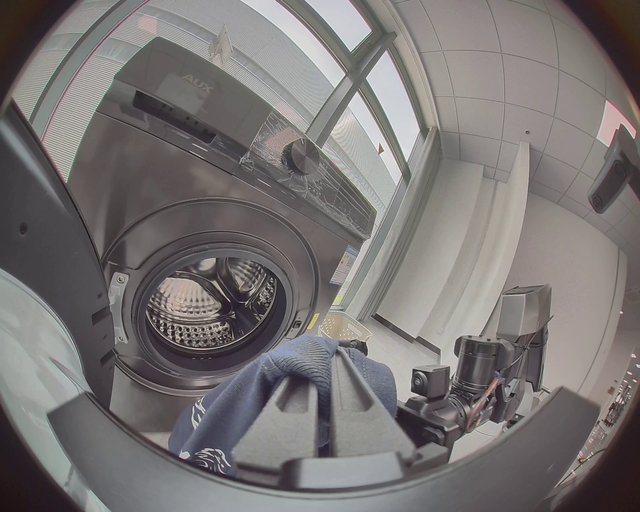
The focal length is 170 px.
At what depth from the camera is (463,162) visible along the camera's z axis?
200.7 centimetres

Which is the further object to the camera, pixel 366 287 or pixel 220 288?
pixel 366 287

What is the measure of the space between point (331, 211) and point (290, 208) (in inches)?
3.69

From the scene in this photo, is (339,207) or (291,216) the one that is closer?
(291,216)

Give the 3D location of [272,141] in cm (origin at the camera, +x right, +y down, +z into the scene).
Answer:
(-6.8, -16.6, 21.8)

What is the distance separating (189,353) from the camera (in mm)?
312

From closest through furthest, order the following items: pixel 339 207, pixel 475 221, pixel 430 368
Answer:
pixel 430 368 < pixel 339 207 < pixel 475 221

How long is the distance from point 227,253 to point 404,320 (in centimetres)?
251.5

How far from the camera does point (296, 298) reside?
1.313 ft

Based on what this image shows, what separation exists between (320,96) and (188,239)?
136.7cm

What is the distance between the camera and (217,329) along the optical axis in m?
0.529

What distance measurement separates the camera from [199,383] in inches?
11.20

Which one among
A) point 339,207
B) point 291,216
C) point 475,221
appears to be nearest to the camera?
point 291,216

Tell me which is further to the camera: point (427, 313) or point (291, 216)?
point (427, 313)

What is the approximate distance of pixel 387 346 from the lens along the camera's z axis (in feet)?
5.472

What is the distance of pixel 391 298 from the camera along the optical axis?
2365 millimetres

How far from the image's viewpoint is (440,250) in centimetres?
211.0

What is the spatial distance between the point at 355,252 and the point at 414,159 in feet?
7.362

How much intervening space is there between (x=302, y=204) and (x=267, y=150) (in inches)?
4.30

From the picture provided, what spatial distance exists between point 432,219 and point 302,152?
2623 millimetres

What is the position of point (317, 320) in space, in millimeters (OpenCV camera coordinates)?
(-6, 187, 478)

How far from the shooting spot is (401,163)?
5.916 ft

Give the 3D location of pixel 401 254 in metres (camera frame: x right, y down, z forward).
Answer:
(1.106, -0.011, 2.214)
